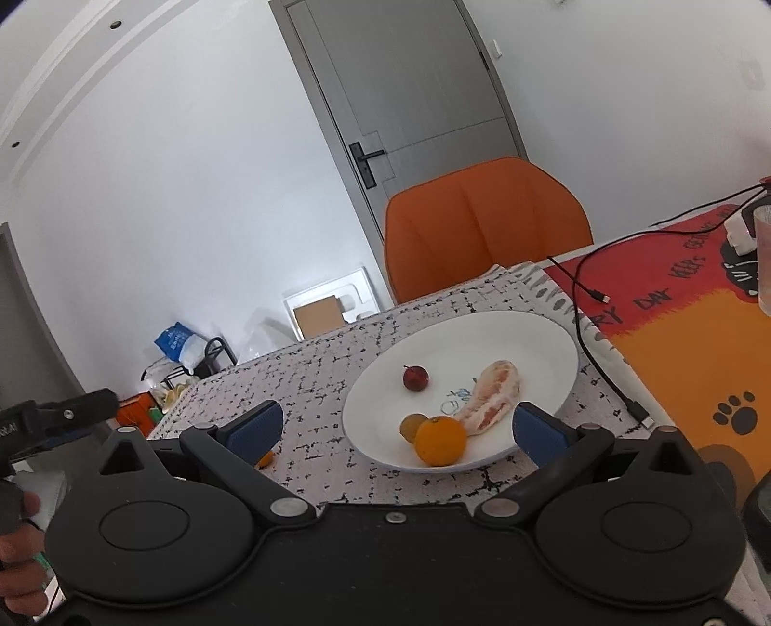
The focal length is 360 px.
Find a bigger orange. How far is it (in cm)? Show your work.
Pixel: (440, 437)
Edges: (414, 441), (466, 441)
Size in the image = 466 - 414 = 52 px
Actual size ~ 3.7 cm
Distance from the camera = focal length * actual size / size in the image = 360 * 3.7 / 52 = 25.6 cm
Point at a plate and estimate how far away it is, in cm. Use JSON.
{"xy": [456, 348], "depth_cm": 36.6}
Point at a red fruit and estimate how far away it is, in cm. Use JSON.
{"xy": [416, 377], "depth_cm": 34.2}
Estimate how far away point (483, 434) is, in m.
0.26
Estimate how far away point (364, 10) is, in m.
1.26
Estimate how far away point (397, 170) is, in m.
1.60
